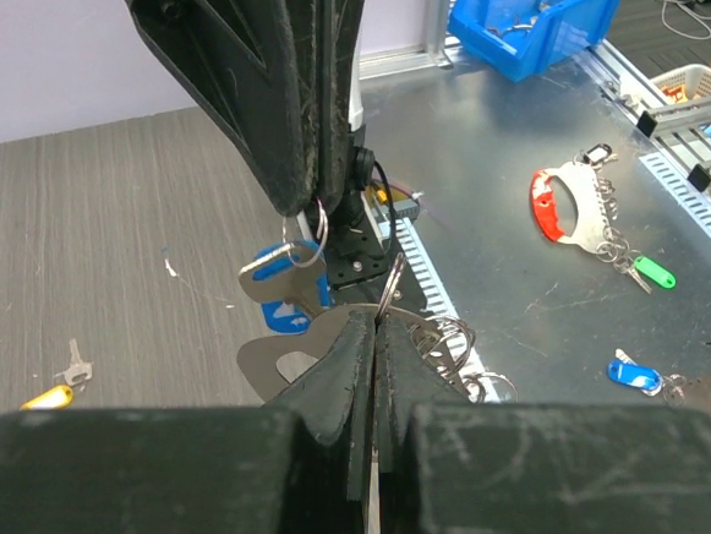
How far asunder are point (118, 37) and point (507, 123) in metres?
0.534

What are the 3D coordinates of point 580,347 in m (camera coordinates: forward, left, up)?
(0.530, -0.231, -0.082)

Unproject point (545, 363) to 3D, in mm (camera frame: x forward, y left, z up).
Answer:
(521, -191, -96)

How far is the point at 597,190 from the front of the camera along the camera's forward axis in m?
0.651

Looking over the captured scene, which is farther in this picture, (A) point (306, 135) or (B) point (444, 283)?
(B) point (444, 283)

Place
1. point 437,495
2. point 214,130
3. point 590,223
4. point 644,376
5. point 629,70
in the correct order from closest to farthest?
1. point 437,495
2. point 644,376
3. point 590,223
4. point 214,130
5. point 629,70

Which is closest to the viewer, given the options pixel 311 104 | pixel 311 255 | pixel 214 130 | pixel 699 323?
pixel 311 104

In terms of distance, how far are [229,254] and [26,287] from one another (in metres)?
0.219

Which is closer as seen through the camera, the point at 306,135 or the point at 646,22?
the point at 306,135

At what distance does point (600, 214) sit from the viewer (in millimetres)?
628

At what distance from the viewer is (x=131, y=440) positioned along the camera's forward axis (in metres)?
0.034

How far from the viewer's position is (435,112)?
2.484 feet

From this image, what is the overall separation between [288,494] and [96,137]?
0.803m

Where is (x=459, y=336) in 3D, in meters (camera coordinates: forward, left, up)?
(0.540, -0.108, -0.071)

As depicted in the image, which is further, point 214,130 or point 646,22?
point 646,22

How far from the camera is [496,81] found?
2.613ft

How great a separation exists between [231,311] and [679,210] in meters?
0.554

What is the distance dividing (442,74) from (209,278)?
1.580 feet

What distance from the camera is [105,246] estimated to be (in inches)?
24.51

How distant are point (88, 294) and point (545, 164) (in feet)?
1.884

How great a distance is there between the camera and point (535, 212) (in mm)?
630

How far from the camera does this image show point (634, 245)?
0.606 meters

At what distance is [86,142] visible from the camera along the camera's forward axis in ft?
2.397
